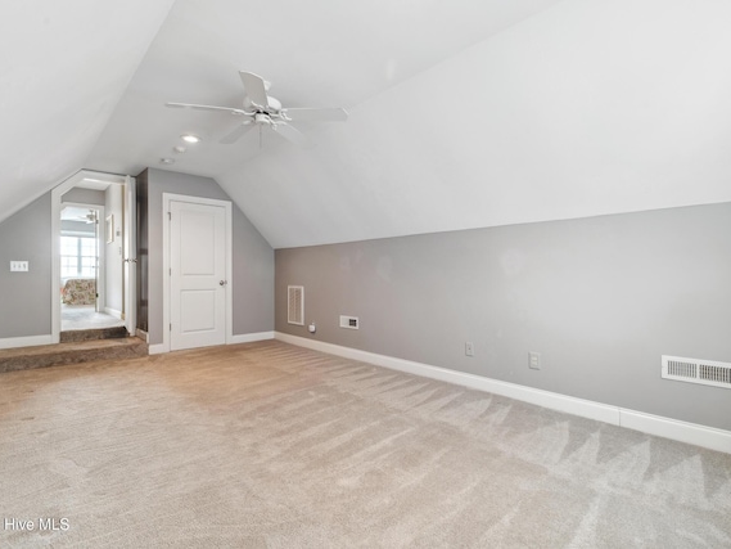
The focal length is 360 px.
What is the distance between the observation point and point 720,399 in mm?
2363

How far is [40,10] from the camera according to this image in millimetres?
1138

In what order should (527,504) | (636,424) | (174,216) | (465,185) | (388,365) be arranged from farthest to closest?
1. (174,216)
2. (388,365)
3. (465,185)
4. (636,424)
5. (527,504)

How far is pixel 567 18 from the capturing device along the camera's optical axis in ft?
6.63

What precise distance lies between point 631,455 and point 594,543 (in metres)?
1.01

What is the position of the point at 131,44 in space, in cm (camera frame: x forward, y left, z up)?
(204, 131, 129)

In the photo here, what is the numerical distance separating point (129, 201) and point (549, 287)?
563 cm

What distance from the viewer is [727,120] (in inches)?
80.8

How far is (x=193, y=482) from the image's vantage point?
6.42 ft

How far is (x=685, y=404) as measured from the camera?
2474 mm

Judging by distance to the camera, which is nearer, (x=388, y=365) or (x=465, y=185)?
(x=465, y=185)

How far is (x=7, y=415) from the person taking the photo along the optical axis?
282 centimetres

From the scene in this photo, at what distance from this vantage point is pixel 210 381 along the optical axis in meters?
3.82

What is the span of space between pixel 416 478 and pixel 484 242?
7.37ft

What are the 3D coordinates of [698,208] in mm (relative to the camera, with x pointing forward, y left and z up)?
(2439, -2214, 437)

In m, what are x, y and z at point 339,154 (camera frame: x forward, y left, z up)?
(3.75, 0.27, 1.23)

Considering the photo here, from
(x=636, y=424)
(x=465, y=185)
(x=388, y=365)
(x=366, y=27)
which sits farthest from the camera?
(x=388, y=365)

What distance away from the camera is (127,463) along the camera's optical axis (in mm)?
2154

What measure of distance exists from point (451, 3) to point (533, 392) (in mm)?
2936

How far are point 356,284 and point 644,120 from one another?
333cm

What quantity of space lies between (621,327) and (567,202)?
3.35 ft

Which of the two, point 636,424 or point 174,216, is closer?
point 636,424

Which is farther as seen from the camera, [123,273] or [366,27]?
[123,273]
